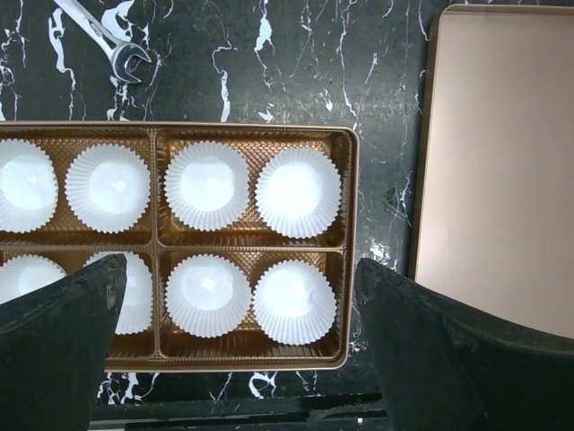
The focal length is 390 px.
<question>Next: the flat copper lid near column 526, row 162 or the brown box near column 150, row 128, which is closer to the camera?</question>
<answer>brown box</answer>
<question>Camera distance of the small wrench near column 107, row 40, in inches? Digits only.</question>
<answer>12.5</answer>
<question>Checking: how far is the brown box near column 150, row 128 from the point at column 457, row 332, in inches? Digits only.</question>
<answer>10.4</answer>
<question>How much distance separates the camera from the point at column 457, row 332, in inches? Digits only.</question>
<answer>3.3</answer>
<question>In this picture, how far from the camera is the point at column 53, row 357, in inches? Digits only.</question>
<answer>3.5</answer>
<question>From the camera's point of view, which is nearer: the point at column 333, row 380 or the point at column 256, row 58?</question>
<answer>point at column 256, row 58</answer>
